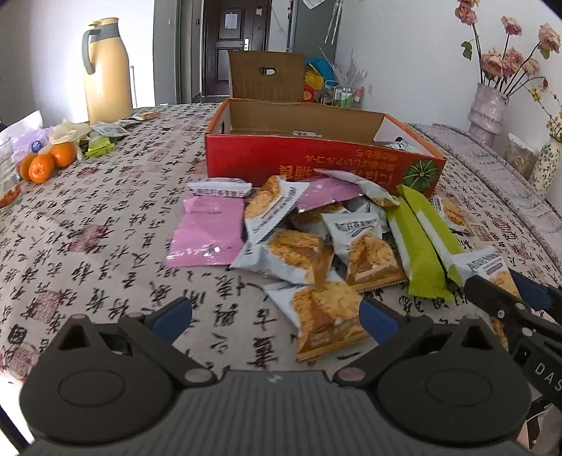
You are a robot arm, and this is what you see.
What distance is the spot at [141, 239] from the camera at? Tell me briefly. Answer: In this image, the depth of the spot at [141, 239] is roughly 24cm.
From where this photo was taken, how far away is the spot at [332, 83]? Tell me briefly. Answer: From the viewpoint of this photo, the spot at [332, 83] is 231cm away.
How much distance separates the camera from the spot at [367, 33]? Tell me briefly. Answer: The spot at [367, 33] sits 164cm from the camera.
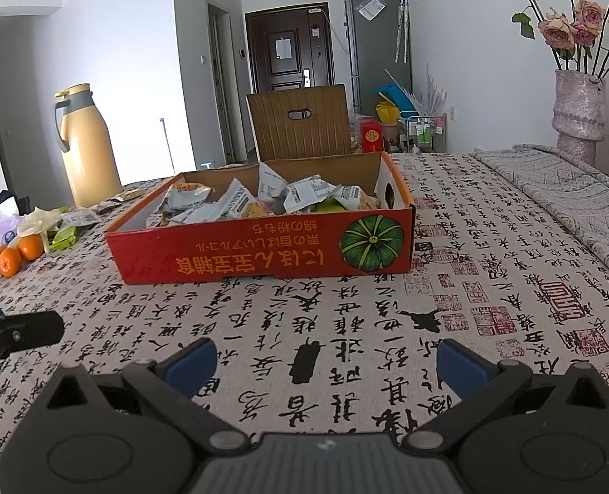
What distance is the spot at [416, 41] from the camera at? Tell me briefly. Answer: In this image, the depth of the spot at [416, 41] is roughly 238cm.
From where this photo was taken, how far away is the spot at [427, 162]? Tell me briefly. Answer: From the viewpoint of this photo, the spot at [427, 162] is 68cm away.
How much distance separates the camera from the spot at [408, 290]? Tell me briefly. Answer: The spot at [408, 290] sits 30cm from the camera.
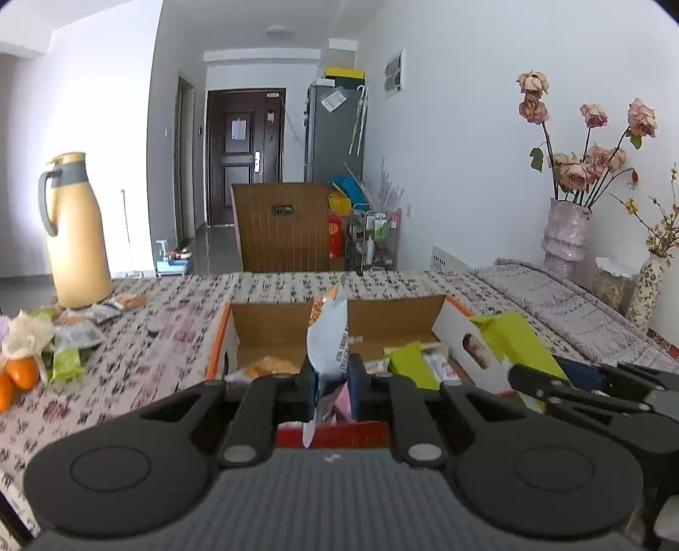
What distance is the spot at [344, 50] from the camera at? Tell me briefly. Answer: In this image, the depth of the spot at [344, 50] is roughly 303cm.
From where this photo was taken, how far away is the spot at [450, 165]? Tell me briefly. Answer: From the viewpoint of this photo, the spot at [450, 165] is 145cm away.
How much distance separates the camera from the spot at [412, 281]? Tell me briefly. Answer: The spot at [412, 281] sits 72cm from the camera.
